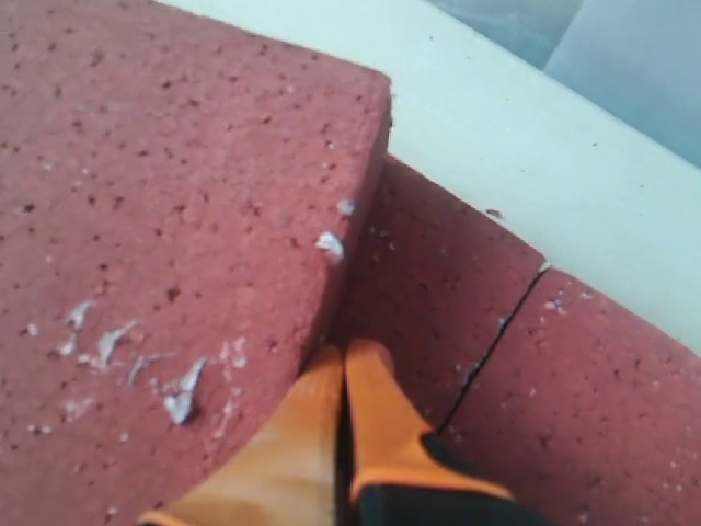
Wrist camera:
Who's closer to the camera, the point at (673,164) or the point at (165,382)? point at (165,382)
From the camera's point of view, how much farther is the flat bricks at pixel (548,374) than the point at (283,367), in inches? 1.8
